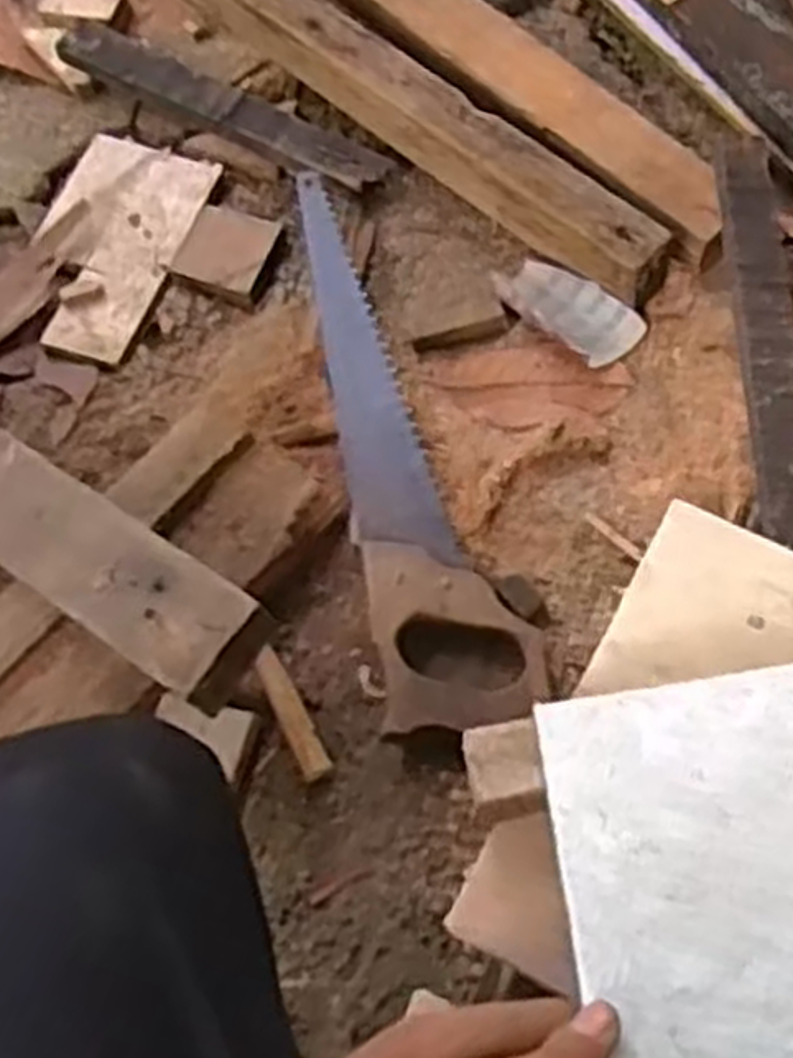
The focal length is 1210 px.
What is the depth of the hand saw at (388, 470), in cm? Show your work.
Endpoints: (311, 172), (409, 736)
True size ≈ 36.2 cm
Apparent size = √((409 - 311)² + (736 - 172)²) = 572 px
Depth = focal length · true size / apparent size = 1210 · 36.2 / 572 = 76.6 cm
